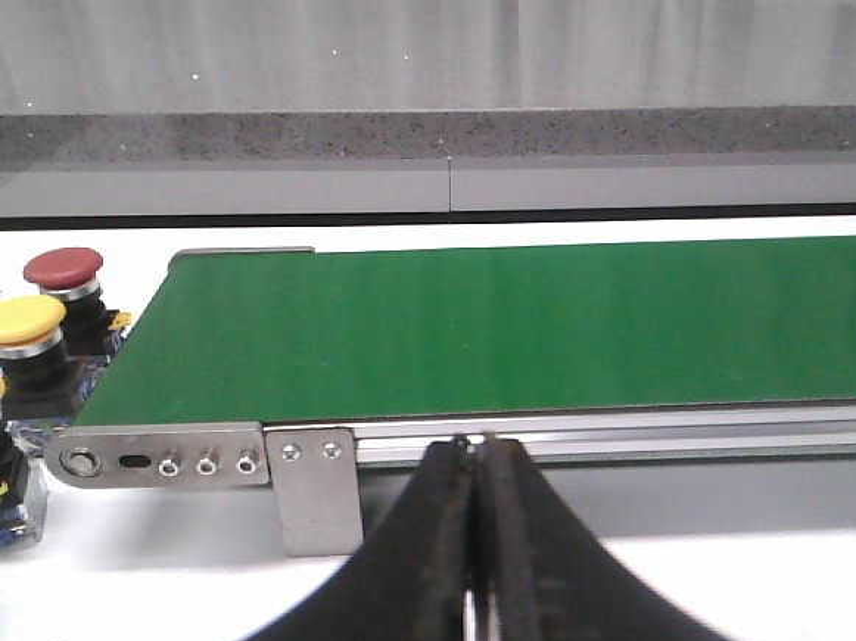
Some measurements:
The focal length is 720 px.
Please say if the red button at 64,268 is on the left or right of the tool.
left

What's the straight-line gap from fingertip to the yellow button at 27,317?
30.5 centimetres

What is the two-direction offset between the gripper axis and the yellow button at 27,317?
20.2 centimetres to the left, then 4.4 centimetres down

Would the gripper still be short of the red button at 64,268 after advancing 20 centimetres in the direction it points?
yes

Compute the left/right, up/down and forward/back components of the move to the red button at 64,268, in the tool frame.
20.8 centimetres to the left, then 3.5 centimetres down, then 27.2 centimetres forward

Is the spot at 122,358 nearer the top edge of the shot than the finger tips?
yes

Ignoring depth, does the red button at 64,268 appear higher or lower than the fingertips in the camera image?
higher

